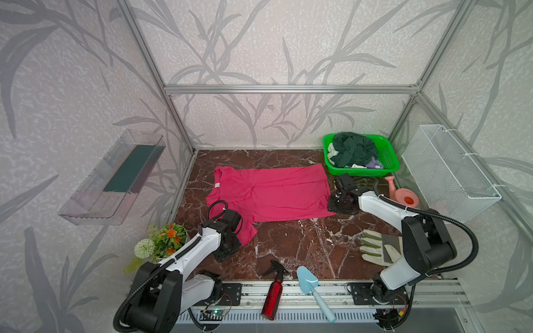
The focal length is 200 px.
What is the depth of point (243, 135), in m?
1.209
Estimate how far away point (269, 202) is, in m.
1.007
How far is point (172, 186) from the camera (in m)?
1.081
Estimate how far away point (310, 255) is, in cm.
84.5
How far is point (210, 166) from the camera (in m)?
1.161
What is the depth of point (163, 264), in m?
0.448
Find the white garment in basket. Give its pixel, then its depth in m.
(332, 152), 1.186 m
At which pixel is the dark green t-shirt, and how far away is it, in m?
(353, 148), 1.065 m
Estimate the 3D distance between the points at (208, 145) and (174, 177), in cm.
28.2
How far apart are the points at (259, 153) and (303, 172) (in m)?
0.294
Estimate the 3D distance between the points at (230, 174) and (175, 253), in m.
0.644
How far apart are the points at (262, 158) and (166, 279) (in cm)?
84.8
